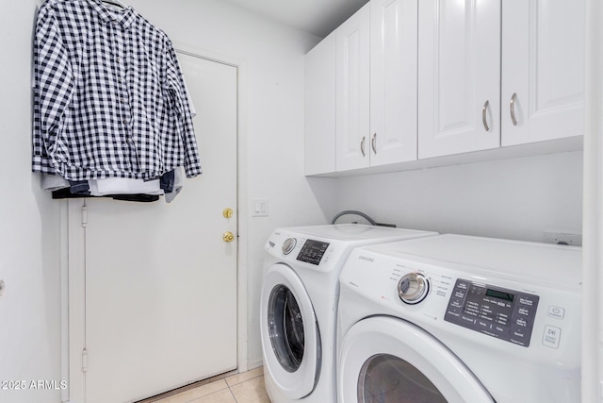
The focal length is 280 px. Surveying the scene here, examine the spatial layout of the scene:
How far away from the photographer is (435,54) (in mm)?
1231

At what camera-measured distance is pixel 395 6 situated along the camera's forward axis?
1.40 meters

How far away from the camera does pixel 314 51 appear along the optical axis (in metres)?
2.01

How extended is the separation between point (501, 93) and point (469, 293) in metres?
0.78

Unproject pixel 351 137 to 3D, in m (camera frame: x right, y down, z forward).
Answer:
(0.31, -0.39, 1.69)

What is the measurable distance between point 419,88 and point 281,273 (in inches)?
42.9

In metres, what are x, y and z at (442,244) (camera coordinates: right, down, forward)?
(0.56, 0.17, 1.11)

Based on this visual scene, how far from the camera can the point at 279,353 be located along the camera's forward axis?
1.46 meters

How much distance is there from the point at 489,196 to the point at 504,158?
0.64ft

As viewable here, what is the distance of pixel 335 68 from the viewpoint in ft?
5.91

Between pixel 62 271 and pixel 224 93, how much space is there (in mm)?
1326

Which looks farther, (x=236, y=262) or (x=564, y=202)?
(x=236, y=262)

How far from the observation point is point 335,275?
3.55 ft

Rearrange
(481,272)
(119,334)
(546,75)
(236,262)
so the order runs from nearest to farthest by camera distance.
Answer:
(481,272)
(546,75)
(119,334)
(236,262)

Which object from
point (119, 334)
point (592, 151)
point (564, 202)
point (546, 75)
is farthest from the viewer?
point (119, 334)

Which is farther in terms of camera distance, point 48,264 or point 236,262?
point 236,262

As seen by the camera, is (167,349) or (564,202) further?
(167,349)

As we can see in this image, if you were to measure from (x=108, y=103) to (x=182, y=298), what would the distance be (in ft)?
3.70

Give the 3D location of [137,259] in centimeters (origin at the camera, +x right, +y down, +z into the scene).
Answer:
(-92, 32, 156)

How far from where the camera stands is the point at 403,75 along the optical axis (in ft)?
4.48

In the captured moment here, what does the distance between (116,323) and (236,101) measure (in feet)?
4.86

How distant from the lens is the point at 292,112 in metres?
2.08

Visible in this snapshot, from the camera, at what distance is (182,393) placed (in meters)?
1.66
